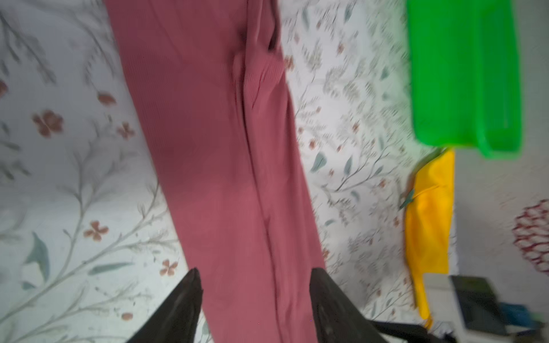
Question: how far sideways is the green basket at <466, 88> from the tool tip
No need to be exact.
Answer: Right by 13 inches

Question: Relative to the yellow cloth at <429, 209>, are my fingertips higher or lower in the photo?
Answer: Lower

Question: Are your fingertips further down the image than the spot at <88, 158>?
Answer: Yes

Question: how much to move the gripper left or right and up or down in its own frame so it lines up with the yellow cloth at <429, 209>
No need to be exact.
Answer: Right by 12 inches, then down by 5 inches

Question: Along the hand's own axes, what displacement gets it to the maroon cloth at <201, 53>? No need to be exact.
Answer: Left by 2 inches, then up by 4 inches, then forward by 6 inches

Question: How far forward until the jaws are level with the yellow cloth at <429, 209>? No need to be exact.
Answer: 8 inches

